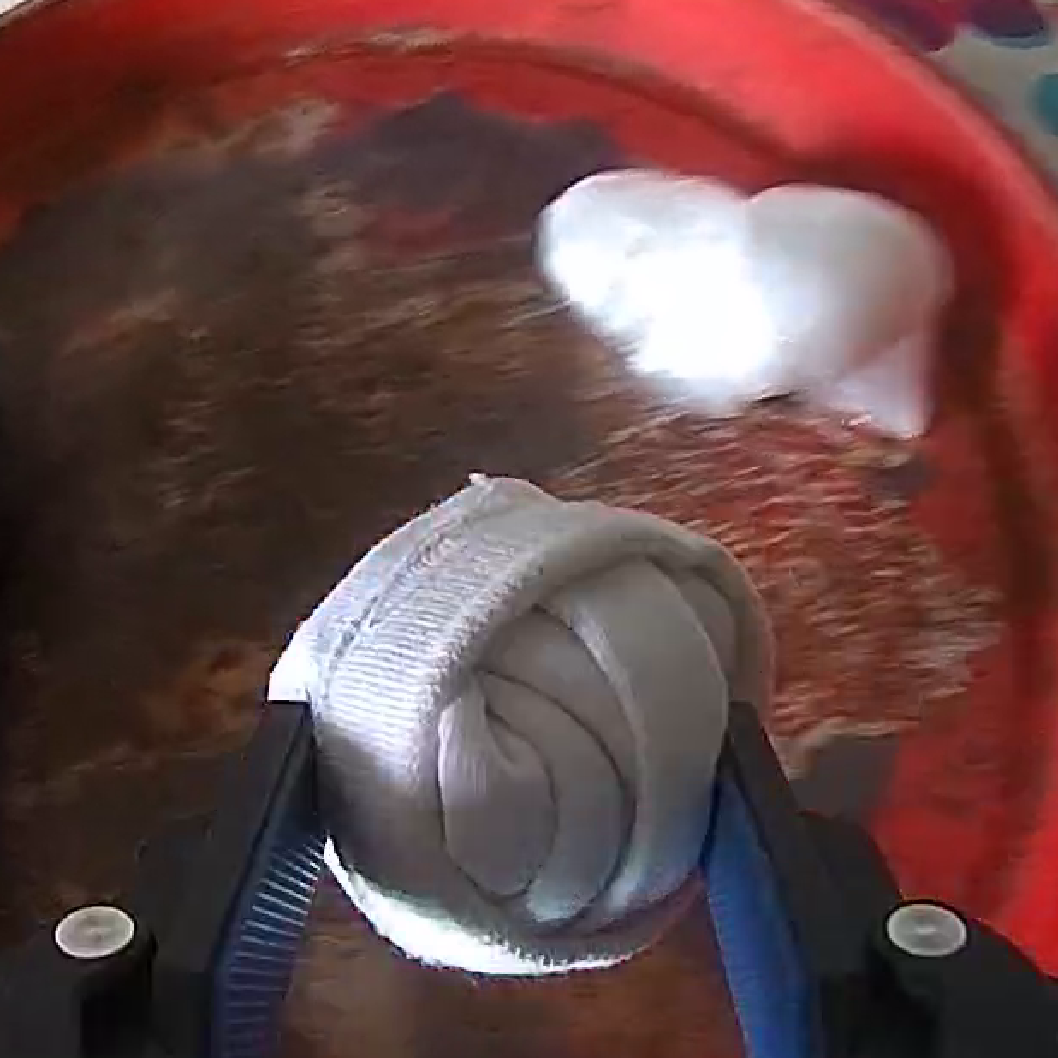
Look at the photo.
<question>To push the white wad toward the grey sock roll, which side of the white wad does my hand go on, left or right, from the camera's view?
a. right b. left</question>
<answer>a. right</answer>
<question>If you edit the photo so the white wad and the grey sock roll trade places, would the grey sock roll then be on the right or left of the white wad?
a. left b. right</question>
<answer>b. right</answer>
